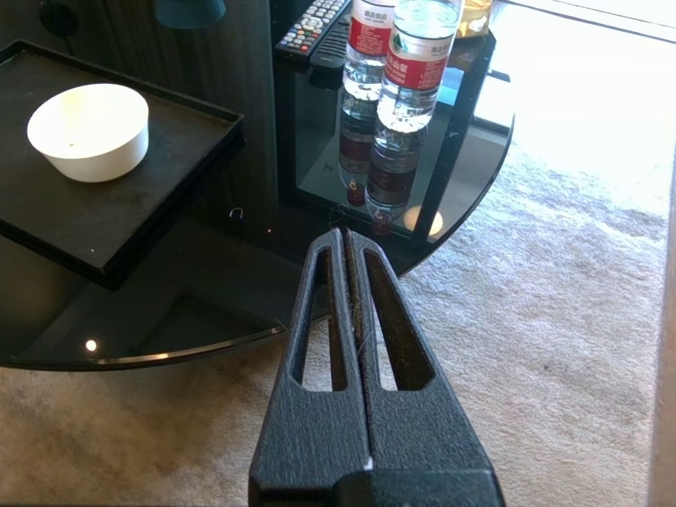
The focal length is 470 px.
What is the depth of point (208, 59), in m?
0.629
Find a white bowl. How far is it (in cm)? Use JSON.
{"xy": [88, 125], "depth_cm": 51.2}
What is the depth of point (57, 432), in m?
0.773
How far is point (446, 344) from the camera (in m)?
0.898
